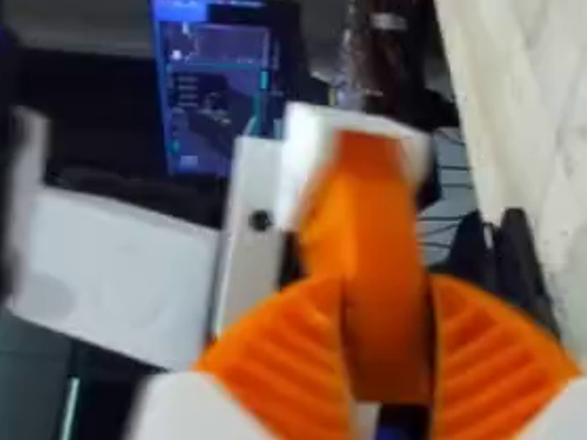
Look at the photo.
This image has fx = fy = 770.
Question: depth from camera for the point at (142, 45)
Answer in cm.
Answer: It's about 309.6 centimeters away.

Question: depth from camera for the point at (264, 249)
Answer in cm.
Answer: It's about 26.9 centimeters away.

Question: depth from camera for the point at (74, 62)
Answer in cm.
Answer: It's about 305.9 centimeters away.

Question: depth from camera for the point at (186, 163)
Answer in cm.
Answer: It's about 208.5 centimeters away.

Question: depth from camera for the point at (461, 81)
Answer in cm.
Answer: It's about 65.2 centimeters away.

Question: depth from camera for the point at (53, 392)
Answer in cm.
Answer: It's about 344.8 centimeters away.

